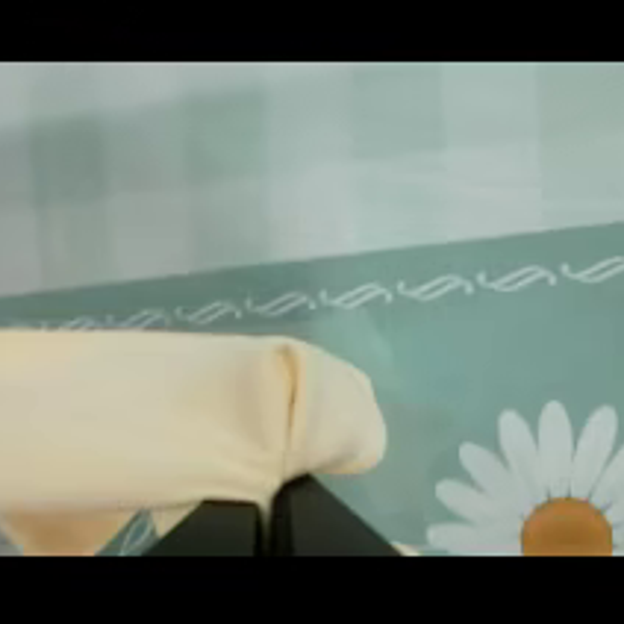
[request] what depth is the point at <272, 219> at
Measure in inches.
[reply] 12.8 in
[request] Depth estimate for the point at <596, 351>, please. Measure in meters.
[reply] 0.305 m
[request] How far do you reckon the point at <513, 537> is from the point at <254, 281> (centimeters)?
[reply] 16.6 cm
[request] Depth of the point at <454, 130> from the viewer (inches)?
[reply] 12.5 in
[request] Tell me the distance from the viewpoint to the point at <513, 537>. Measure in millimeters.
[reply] 304 mm
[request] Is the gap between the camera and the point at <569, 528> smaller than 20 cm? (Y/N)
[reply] N
